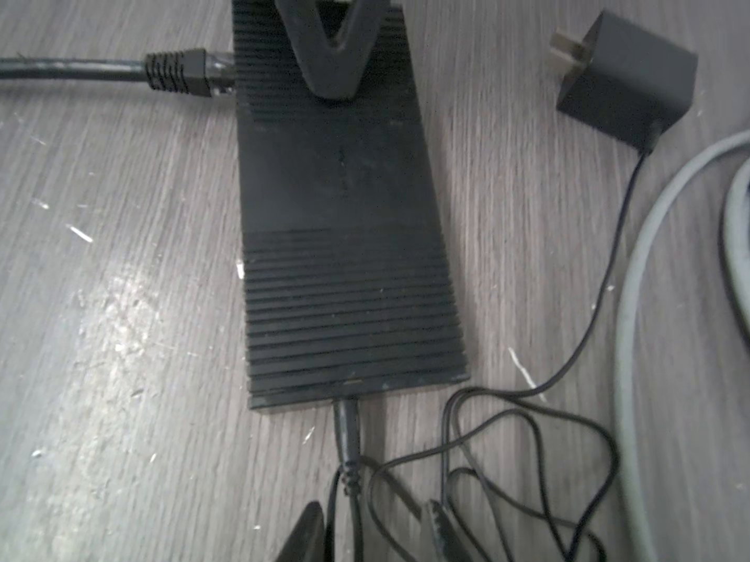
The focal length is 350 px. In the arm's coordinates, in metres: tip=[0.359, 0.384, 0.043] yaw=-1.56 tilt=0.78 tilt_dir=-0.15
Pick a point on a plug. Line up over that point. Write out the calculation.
Plug: at (626, 72)
Spot straight below the gripper: (364, 505)
Offset right in the picture: about 0.111 m
Offset up in the picture: about 0.161 m
Picture right, in the arm's axes = (cos(yaw), sin(yaw)) = (cos(-1.56), sin(-1.56)) = (0.011, -1.000)
Picture up, in the arm's axes = (-sin(yaw), cos(yaw)) = (1.000, 0.011)
Move = offset right * picture right + offset up * picture up = 0.111 * (0.011, -1.000) + 0.161 * (1.000, 0.011) = (0.162, -0.109) m
New position = tip + move = (0.359, 0.384) + (0.162, -0.109) = (0.521, 0.275) m
Length of the move = sqrt(0.162^2 + (-0.109)^2) = 0.195 m
Lined up to begin with (within 0.02 m)? 0.195 >= 0.02, so no
